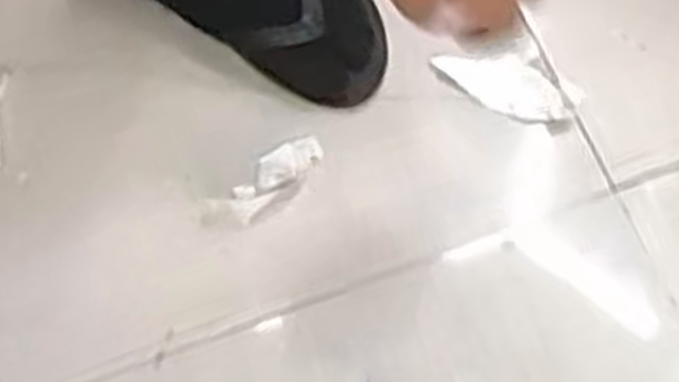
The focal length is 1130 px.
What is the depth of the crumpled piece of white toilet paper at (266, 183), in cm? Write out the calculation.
Opposite edges: (208, 225), (317, 139)
Actual size ≈ 10.5 cm
Size in pixels = √((317 − 208)² + (225 − 139)²) = 139 px
Depth = focal length × actual size ÷ size in pixels = 1130 × 10.5 ÷ 139 = 85.4 cm
